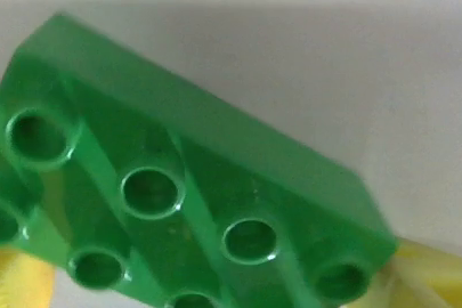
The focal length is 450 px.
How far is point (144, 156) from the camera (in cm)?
6.1
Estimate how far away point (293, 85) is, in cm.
7.8
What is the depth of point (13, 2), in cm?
7.2
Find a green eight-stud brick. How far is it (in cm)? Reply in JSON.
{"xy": [171, 203], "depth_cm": 6.3}
